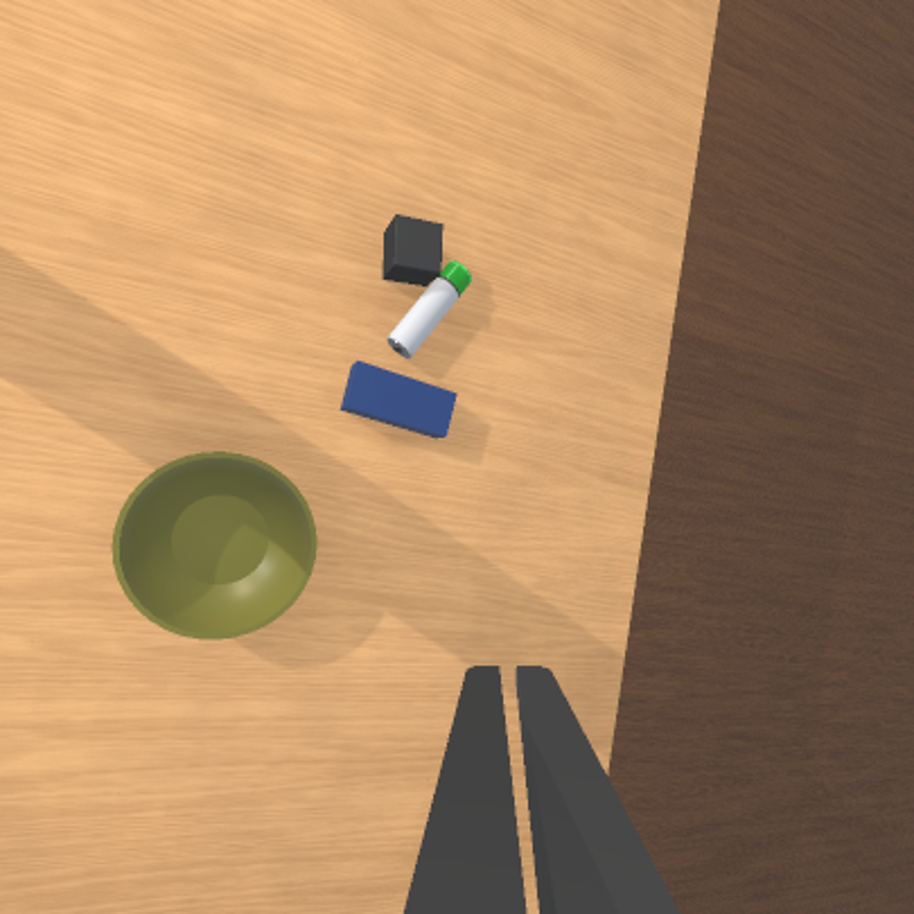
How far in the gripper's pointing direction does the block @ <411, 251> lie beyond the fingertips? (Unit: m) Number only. 0.260
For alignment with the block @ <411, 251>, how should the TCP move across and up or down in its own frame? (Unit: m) left by 0.039 / up by 0.083
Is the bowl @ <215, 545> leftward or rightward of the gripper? left
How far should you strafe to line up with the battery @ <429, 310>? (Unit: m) left by 0.029
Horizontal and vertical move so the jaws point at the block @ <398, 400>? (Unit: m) left by 0.048 / up by 0.002
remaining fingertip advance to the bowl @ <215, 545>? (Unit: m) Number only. 0.185
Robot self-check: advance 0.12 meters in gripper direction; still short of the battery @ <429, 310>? yes
